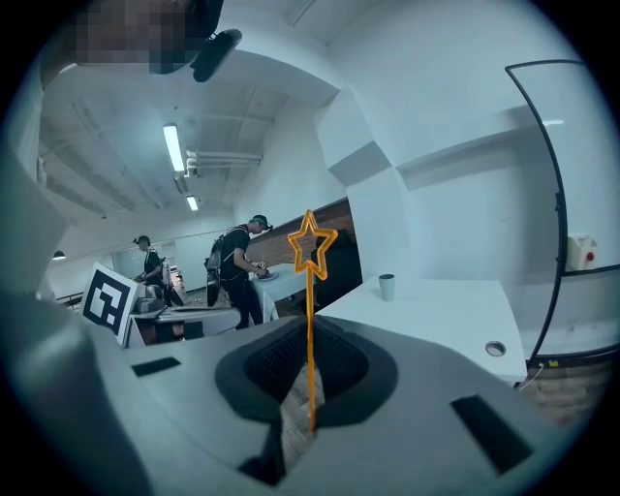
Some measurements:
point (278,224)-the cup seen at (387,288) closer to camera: the cup seen at (387,288)
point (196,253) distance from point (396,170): 5.8 meters
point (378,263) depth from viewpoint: 1.0 meters
